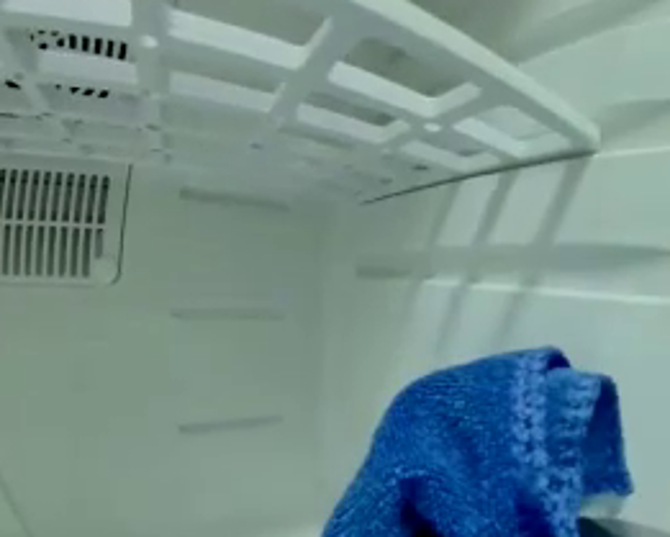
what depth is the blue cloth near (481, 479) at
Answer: It's roughly 0.072 m from the lens.
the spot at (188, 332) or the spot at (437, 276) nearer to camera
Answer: The spot at (437, 276).
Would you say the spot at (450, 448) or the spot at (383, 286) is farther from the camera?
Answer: The spot at (383, 286) is further away.
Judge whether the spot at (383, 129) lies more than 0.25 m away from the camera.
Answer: no
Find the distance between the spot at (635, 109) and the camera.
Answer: 0.080 m from the camera.
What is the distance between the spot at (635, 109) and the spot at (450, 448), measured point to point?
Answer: Close to 0.101 m.
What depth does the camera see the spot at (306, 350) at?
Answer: About 0.238 m from the camera.
